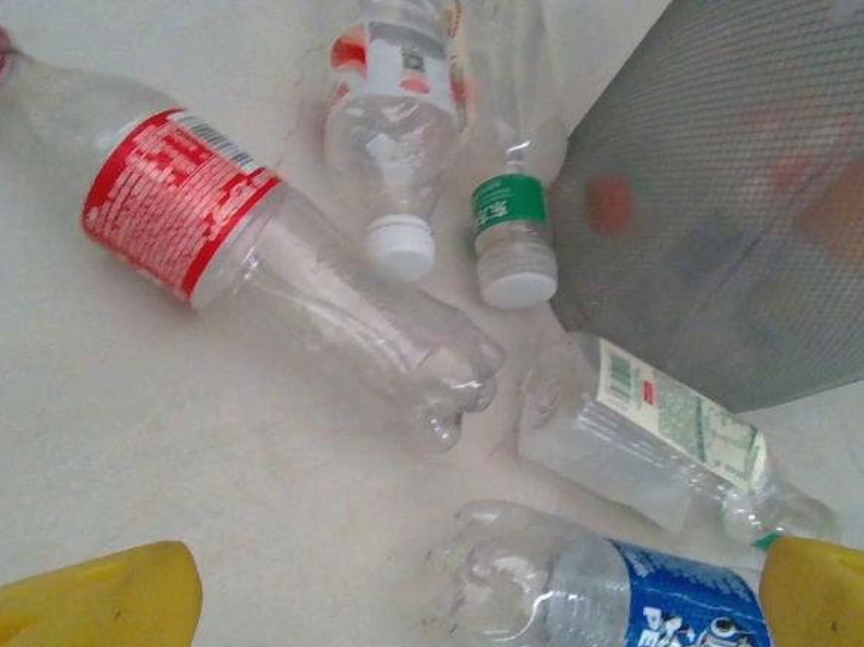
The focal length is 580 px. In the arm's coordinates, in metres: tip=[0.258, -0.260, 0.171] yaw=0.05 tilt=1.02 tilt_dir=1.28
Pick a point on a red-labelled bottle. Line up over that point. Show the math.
Red-labelled bottle: at (277, 252)
Going straight down, the gripper lands at: (280, 620)
Offset right in the picture ≈ -0.029 m
Offset up in the picture ≈ 0.121 m
Picture right, in the arm's axes = (cos(yaw), sin(yaw)) = (cos(0.05), sin(0.05)) = (0.999, 0.050)
Picture up, in the arm's axes = (-sin(yaw), cos(yaw)) = (-0.050, 0.999)
Move = offset right × picture right + offset up × picture up = -0.029 × (0.999, 0.050) + 0.121 × (-0.050, 0.999) = (-0.035, 0.119) m
Target = tip + move = (0.258, -0.260) + (-0.035, 0.119) = (0.223, -0.141) m
Distance to move = √((-0.035)² + 0.119²) = 0.124 m
Already lined up (within 0.02 m)? 0.124 ≥ 0.02, so no
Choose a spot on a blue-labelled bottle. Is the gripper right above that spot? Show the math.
Blue-labelled bottle: at (618, 612)
Going straight down, the gripper lands at: (280, 620)
Offset right in the picture ≈ 0.113 m
Offset up in the picture ≈ 0.002 m
Picture right, in the arm's axes = (cos(yaw), sin(yaw)) = (cos(0.05), sin(0.05)) = (0.999, 0.050)
Picture up, in the arm's axes = (-sin(yaw), cos(yaw)) = (-0.050, 0.999)
Move = offset right × picture right + offset up × picture up = 0.113 × (0.999, 0.050) + 0.002 × (-0.050, 0.999) = (0.113, 0.008) m
Target = tip + move = (0.258, -0.260) + (0.113, 0.008) = (0.371, -0.252) m
Distance to move = √(0.113² + 0.008²) = 0.113 m
Lined up (within 0.02 m)? 0.113 ≥ 0.02, so no
